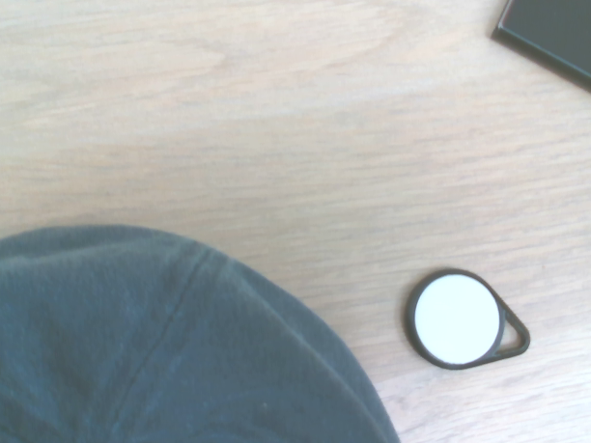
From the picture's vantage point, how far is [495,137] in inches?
8.26

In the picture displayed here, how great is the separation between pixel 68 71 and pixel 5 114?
24mm

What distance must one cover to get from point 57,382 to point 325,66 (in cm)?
13.1

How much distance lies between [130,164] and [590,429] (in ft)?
0.598

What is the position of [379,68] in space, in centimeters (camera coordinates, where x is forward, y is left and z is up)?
(20.6, -3.0, 5.4)

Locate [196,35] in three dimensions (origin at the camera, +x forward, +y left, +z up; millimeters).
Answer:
(199, 33, 63)

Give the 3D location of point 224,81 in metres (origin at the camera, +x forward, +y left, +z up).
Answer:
(0.199, 0.024, 0.047)

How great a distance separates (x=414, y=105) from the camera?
0.207m

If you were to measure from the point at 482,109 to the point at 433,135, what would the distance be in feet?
0.069

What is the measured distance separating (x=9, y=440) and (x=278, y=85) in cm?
13.1

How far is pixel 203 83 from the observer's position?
198mm

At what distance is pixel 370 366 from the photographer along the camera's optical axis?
197 millimetres

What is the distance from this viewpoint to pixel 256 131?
199 millimetres

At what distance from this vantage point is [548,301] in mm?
207

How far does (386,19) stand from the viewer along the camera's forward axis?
20.8 centimetres

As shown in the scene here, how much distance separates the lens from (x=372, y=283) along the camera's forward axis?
0.199 metres

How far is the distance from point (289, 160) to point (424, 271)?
60mm

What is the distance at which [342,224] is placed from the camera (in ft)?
0.656
